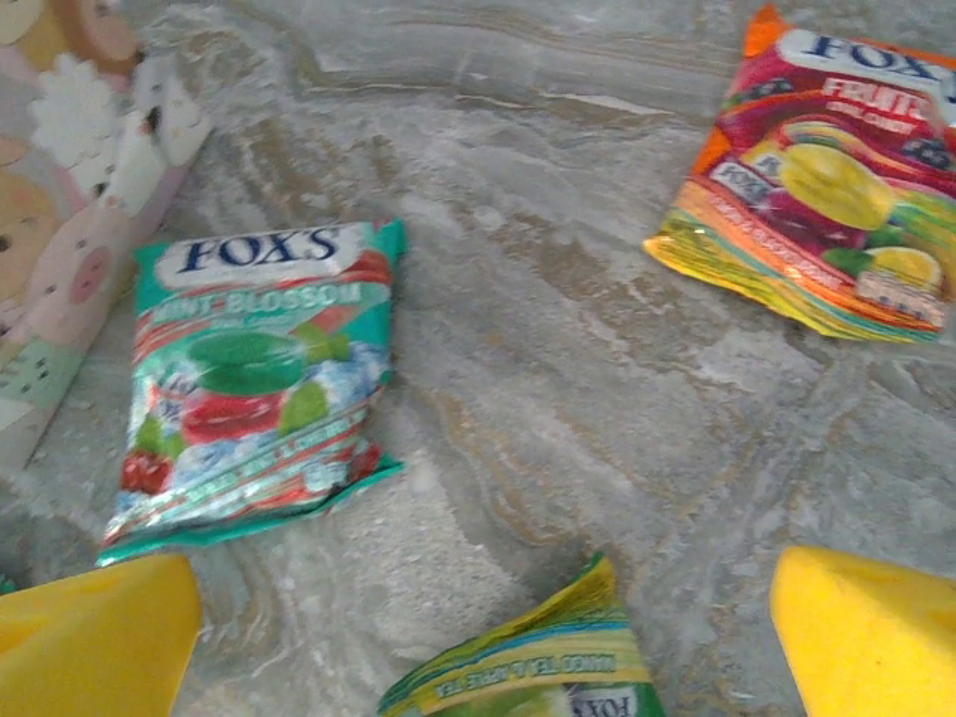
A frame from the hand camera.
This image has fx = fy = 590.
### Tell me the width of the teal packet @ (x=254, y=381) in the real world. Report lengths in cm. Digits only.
11.1

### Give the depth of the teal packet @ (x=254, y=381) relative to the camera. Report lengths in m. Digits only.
0.248

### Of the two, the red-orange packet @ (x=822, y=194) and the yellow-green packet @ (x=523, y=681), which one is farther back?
red-orange packet

